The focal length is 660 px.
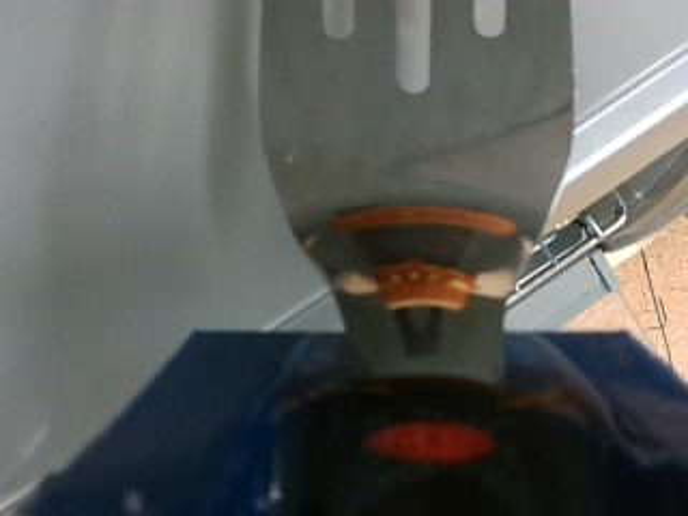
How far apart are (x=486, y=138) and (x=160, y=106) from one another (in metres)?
0.07

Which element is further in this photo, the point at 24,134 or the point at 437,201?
the point at 24,134

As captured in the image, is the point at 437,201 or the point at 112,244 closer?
the point at 437,201

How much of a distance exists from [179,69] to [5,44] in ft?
0.12

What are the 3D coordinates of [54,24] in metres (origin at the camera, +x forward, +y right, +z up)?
(0.137, -0.062, 0.048)

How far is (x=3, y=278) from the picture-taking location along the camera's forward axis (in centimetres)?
13.0

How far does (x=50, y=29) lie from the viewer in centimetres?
13.7

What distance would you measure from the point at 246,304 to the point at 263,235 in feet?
0.05

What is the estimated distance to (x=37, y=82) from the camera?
0.14 metres

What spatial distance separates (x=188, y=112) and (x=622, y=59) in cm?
9.3

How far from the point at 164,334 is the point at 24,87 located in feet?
0.19

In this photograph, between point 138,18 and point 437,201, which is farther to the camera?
point 138,18

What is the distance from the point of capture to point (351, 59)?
9.5cm

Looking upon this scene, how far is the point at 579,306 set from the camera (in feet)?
1.04

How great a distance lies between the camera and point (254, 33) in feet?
0.46

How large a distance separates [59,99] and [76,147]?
1.1cm

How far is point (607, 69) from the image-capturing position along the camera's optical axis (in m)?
0.14

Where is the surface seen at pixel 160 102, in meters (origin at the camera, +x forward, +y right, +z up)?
(0.136, -0.040, 0.032)

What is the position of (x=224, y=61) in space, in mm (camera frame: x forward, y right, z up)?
(138, -27, 41)

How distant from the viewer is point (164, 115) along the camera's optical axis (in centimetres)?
13.6

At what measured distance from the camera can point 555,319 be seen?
0.31m
